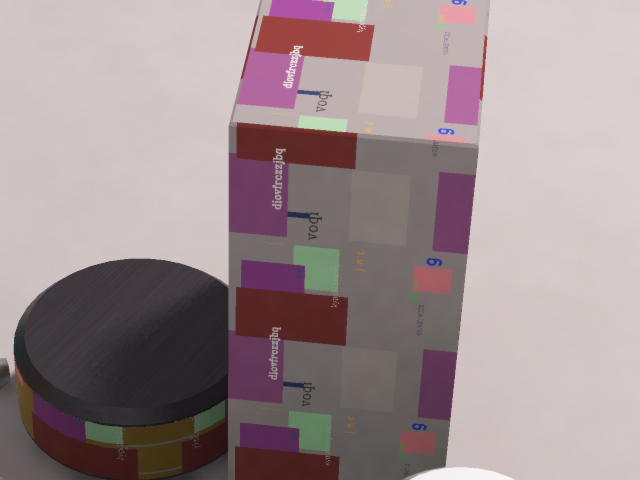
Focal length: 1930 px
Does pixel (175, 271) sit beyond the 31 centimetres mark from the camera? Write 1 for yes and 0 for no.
1

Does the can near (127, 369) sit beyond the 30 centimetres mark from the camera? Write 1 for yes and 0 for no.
1

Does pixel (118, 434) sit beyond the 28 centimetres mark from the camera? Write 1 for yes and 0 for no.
1

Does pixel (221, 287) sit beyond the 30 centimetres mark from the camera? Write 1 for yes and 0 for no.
1

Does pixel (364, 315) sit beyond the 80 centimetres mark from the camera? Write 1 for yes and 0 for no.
0

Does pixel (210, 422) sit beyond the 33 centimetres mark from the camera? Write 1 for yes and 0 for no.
1

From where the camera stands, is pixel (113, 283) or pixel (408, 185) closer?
Pixel (408, 185)

